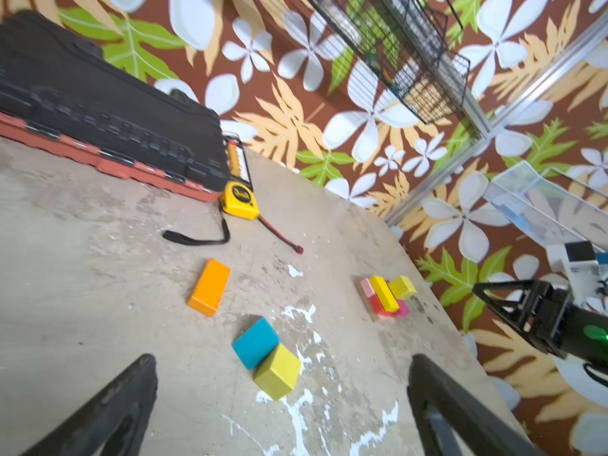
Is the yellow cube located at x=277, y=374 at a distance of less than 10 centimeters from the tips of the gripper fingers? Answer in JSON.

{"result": false}

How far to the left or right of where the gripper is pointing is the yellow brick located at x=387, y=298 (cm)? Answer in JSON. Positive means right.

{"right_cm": 18.2}

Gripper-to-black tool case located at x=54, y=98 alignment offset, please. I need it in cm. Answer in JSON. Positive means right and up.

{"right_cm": -21.6, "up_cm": 7.9}

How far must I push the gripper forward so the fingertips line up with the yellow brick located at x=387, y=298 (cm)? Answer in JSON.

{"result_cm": 27.4}

